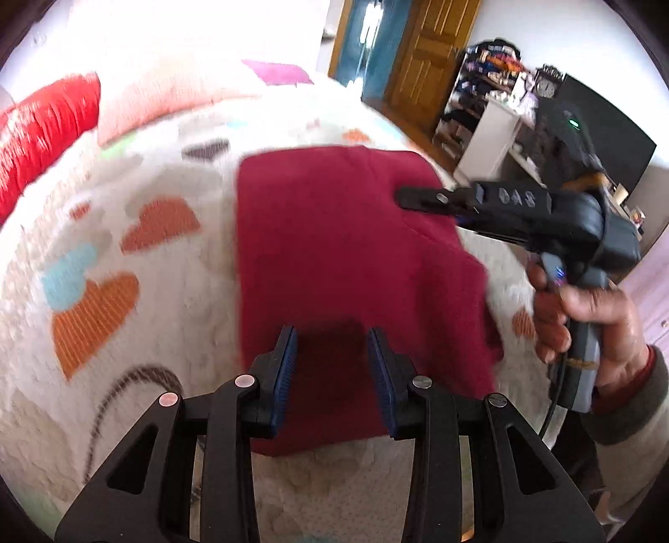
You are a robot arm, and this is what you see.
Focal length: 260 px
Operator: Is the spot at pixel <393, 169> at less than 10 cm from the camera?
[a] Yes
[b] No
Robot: [b] No
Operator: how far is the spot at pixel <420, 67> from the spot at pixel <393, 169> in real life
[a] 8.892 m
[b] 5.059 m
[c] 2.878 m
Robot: [c] 2.878 m
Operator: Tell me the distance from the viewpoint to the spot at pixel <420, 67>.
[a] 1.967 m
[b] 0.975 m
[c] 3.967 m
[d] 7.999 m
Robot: [a] 1.967 m
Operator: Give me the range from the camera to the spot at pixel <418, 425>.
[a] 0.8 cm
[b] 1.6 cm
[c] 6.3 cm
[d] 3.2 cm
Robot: [c] 6.3 cm
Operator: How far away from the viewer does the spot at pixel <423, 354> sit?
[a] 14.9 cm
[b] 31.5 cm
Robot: [a] 14.9 cm
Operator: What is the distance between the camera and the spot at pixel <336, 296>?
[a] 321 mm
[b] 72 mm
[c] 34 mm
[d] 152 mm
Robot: [d] 152 mm
